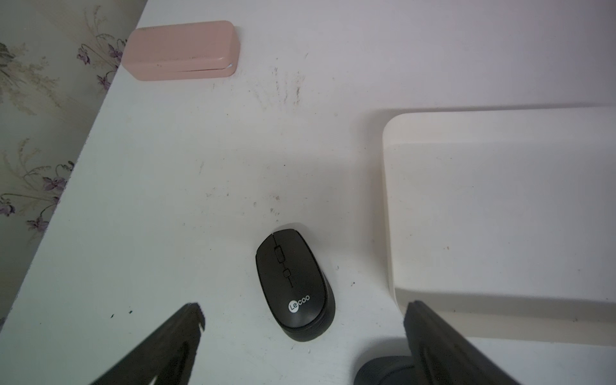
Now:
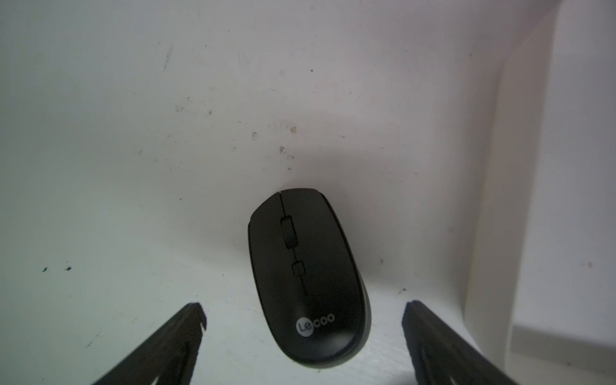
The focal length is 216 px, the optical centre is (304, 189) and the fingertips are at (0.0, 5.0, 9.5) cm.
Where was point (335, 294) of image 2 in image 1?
[309, 283]
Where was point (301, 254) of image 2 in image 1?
[287, 265]
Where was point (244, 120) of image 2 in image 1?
[248, 196]
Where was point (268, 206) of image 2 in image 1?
[266, 242]
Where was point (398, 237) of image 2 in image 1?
[344, 251]
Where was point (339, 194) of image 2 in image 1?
[307, 231]
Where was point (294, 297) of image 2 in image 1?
[286, 289]
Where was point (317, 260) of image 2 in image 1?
[296, 266]
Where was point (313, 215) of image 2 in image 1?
[293, 242]
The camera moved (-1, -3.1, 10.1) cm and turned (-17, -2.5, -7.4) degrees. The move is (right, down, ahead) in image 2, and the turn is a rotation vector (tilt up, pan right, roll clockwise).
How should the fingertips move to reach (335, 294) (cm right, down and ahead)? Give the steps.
Match in image 1: (309, 283)
Lens distortion: small
With the camera's turn undone = (309, 283) rotated by (17, 2.5, 7.4) degrees = (310, 214)
Shift in y = 214 - 294 = -80 px
Pixels from centre = 214 - 189 = 25 px
Depth = (focal length * move down - pixels from centre * move ahead) / shift = (216 * (-3.1) - 25 * 10.1) / (-80) = (-669.6 - 252.5) / (-80) = -922.1 / (-80) = 11.5 cm
Right of the camera ≈ 1.7 cm
Down from the camera ≈ 5.2 cm
From the fingertips = (right, down, depth) - fingertips = (1.7, 5.2, 11.5) - (0.0, 5.0, 9.5) = (1.7, 0.2, 2.0) cm
If I closed now, would that point be between the fingertips? no
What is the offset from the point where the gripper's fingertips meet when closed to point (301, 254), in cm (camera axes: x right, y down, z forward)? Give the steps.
Match in image 1: (287, 265)
Lens distortion: small
With the camera's turn undone = (287, 265) rotated by (17, 2.5, 7.4) degrees = (292, 196)
Shift in y = 196 - 254 = -58 px
Pixels from centre = 196 - 189 = 7 px
Depth = (focal length * move down - pixels from centre * move ahead) / shift = (216 * (-3.1) - 7 * 10.1) / (-58) = (-669.6 - 70.7) / (-58) = -740.3 / (-58) = 12.8 cm
Right of the camera ≈ -0.2 cm
Down from the camera ≈ 3.6 cm
From the fingertips = (right, down, depth) - fingertips = (-0.2, 3.6, 12.8) - (0.0, 5.0, 9.5) = (-0.2, -1.4, 3.3) cm
If I closed now, would that point be between the fingertips? no
